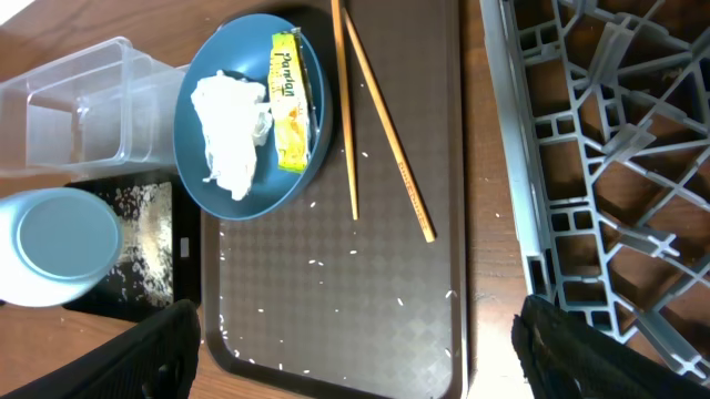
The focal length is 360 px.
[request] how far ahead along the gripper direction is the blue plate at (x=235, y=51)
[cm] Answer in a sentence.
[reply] Moving straight along its axis, the tool tip reaches the level of the blue plate at (x=235, y=51) after 34.6cm.
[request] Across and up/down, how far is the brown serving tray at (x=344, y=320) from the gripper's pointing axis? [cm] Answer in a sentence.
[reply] The in-plane displacement from the gripper axis to the brown serving tray at (x=344, y=320) amounts to 0.8cm left and 17.6cm down.
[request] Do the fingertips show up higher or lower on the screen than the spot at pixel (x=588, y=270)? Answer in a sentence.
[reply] The fingertips are lower in the photo.
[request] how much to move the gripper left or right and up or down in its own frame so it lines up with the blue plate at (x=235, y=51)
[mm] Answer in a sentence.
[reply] The sideways and vertical offset from the gripper's axis to the blue plate at (x=235, y=51) is 128mm left and 54mm up.
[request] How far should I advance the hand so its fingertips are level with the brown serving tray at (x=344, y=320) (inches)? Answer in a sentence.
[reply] The along-axis distance from the fingertips to the brown serving tray at (x=344, y=320) works out to 7.5in.
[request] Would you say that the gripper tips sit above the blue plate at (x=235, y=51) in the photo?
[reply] No.
